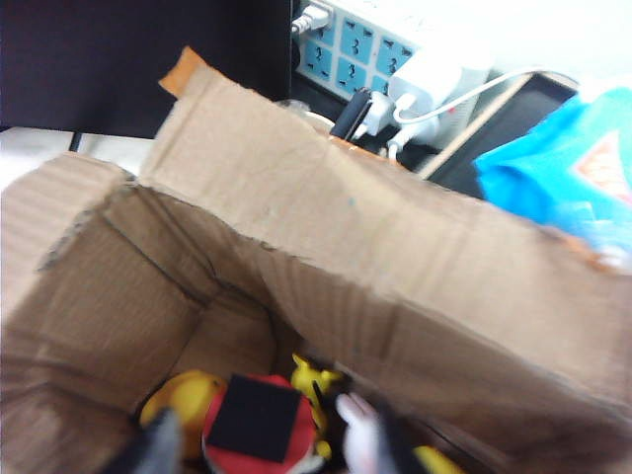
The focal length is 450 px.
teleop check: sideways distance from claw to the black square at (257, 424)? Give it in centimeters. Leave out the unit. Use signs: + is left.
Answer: +2.0
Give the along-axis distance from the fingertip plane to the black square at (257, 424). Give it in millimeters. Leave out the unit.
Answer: 61
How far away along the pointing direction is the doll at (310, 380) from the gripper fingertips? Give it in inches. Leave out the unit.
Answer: 4.1
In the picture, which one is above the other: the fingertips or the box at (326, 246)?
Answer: the box at (326, 246)
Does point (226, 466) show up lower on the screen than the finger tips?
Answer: yes
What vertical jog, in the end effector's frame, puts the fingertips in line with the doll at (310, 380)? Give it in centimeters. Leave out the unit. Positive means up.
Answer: -11.2
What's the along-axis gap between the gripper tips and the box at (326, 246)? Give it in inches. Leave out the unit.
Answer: 3.0
